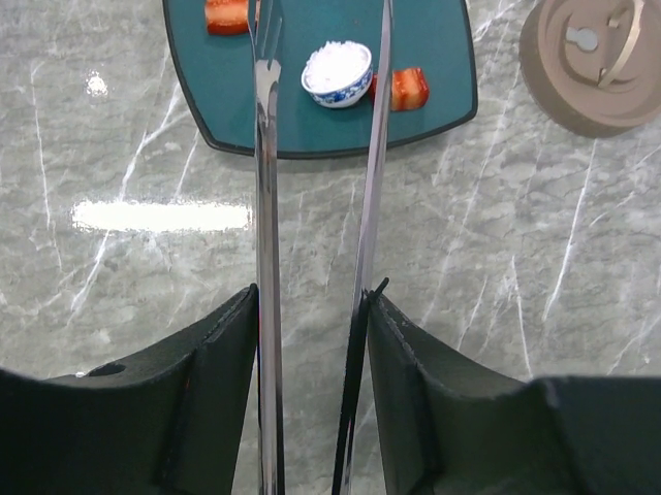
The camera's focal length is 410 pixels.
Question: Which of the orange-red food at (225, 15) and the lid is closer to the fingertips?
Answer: the orange-red food

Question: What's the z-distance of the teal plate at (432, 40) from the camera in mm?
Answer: 260 millimetres

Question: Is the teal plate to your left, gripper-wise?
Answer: no

